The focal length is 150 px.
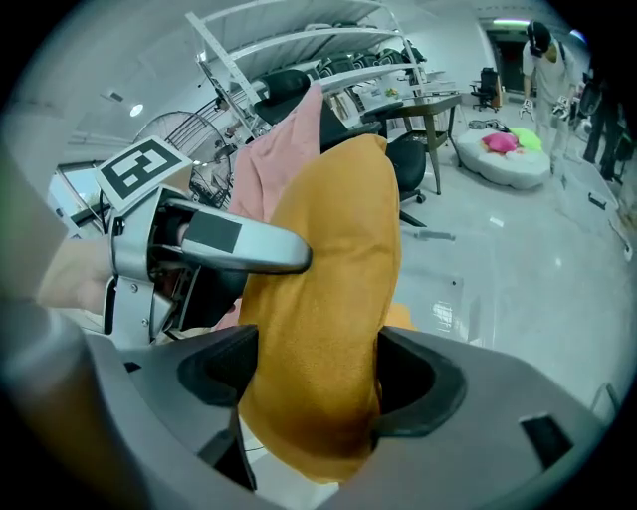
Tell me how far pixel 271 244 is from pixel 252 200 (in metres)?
0.741

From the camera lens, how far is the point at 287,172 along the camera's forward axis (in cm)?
51.7

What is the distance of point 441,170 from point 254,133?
1.779 meters

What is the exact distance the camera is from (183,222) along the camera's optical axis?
7.5 cm

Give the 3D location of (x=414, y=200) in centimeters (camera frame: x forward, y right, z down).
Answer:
(99.7, 76.2, -40.4)

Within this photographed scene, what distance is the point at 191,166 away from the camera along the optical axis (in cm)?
8.3

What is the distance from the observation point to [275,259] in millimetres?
80

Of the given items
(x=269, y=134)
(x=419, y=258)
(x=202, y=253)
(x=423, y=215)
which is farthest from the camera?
(x=423, y=215)

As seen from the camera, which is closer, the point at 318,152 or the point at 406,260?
the point at 318,152

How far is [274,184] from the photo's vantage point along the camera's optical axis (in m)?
0.613

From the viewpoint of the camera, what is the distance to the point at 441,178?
3.267 ft

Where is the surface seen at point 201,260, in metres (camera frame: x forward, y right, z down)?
(0.070, -0.062, 0.004)

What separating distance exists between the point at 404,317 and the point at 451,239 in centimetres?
36.6

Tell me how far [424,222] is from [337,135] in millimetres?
798

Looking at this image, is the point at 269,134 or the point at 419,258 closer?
the point at 269,134

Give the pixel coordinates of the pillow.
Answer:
(324,320)

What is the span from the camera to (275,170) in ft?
1.802

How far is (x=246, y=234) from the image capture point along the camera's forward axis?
77mm
